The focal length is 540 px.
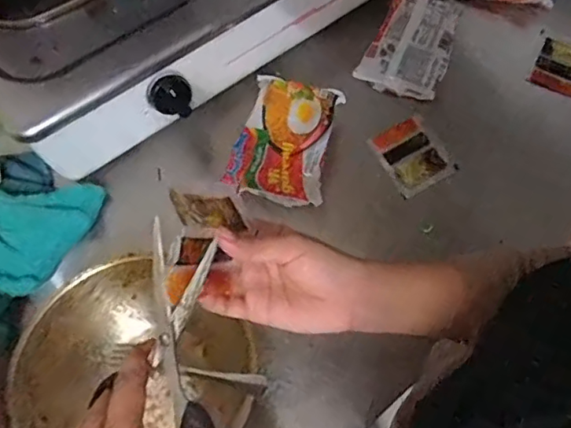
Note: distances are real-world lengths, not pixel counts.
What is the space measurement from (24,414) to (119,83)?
0.296 metres

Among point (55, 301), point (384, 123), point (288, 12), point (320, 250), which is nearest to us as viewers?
point (320, 250)

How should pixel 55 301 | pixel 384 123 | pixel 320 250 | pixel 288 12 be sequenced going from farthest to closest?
pixel 384 123, pixel 288 12, pixel 55 301, pixel 320 250

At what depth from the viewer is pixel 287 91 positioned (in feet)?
1.952

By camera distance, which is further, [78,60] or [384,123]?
[384,123]

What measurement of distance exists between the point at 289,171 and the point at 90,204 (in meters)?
0.211

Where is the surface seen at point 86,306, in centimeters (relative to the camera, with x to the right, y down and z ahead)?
(-17.8, 8.3, 53.3)

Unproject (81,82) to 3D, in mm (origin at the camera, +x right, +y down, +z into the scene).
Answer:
(-198, -132, 555)

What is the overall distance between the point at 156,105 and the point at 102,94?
55mm

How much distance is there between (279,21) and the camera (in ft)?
1.953

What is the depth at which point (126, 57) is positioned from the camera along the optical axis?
21.88 inches

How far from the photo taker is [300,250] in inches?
13.46

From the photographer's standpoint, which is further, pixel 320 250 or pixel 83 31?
pixel 83 31

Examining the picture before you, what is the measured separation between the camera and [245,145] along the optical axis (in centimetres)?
59.0

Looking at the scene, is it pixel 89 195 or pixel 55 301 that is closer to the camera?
pixel 55 301

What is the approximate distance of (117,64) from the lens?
556mm

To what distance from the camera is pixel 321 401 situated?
530 millimetres

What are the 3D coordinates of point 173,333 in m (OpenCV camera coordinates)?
(-0.062, 0.068, 0.328)

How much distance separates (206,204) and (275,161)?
9.45 inches

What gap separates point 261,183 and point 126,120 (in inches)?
6.16

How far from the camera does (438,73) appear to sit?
23.85 inches

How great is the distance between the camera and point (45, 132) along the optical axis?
1.759 ft

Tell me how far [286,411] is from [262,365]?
0.049 m
